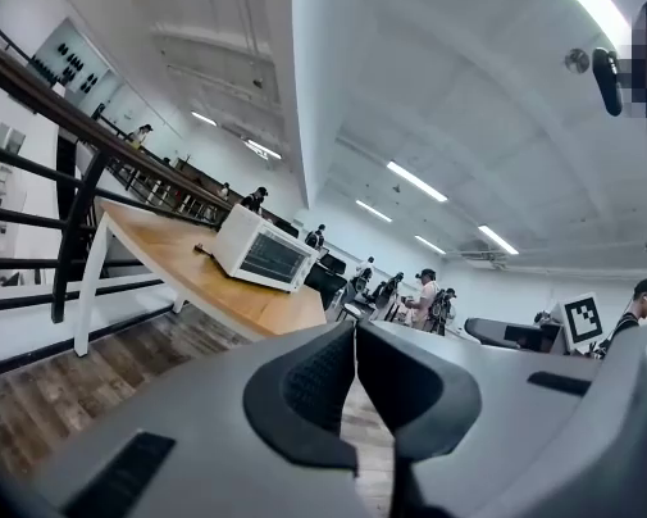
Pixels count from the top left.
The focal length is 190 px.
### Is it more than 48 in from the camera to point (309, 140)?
yes

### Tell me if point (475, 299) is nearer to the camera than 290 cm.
no

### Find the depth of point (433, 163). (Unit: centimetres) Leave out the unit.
310.8

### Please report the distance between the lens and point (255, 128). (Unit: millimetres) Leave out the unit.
4855

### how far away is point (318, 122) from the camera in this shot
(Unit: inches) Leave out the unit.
90.0

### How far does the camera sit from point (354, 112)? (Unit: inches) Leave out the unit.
115.4

